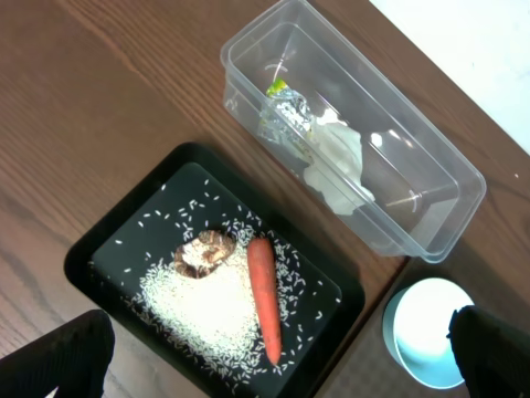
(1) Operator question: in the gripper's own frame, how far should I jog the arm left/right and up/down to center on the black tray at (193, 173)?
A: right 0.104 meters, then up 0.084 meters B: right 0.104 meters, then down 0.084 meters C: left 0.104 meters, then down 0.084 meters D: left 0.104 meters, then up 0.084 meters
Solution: C: left 0.104 meters, then down 0.084 meters
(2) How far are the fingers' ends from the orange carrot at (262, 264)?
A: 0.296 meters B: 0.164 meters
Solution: A: 0.296 meters
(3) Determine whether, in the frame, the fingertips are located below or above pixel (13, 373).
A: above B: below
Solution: A: above
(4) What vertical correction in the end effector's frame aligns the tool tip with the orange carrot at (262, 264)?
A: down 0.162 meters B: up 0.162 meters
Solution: A: down 0.162 meters
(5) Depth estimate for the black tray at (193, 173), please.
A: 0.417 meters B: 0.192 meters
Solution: A: 0.417 meters
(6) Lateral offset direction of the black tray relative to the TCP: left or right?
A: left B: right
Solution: A: left
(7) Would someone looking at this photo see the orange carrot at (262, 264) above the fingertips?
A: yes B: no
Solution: A: yes
